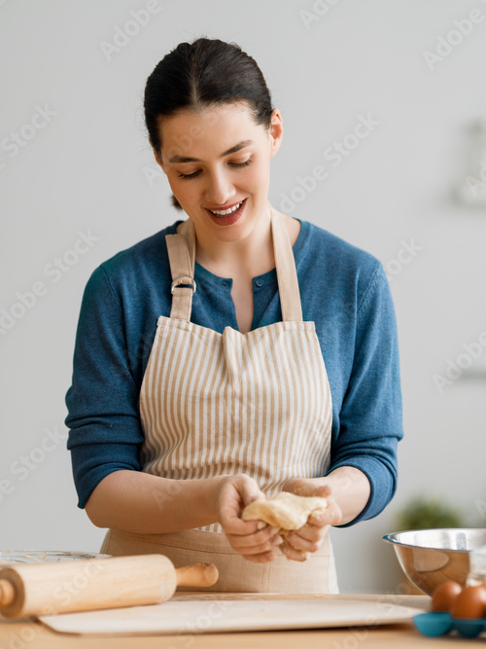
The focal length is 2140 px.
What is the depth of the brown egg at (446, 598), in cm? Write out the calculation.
Endpoints: (452, 580), (435, 612)
Real size ≈ 4.3 cm
Size in the image = sqrt((452 - 435)^2 + (612 - 580)^2) = 36 px
Depth = focal length * real size / size in the image = 2140 * 4.3 / 36 = 255.6 cm
